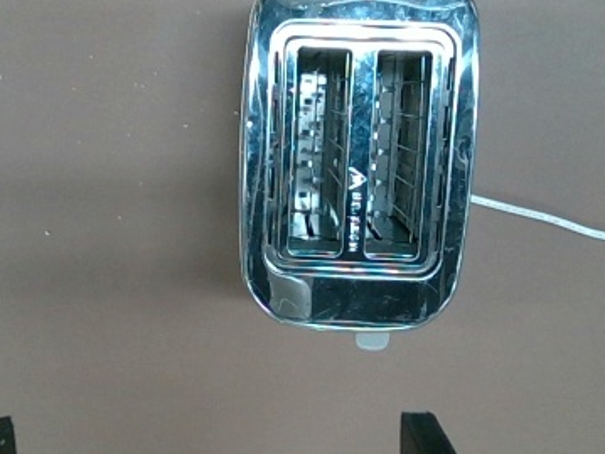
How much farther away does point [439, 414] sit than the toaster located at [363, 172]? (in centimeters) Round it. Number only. 23
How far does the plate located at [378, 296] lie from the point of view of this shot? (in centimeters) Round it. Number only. Not visible.
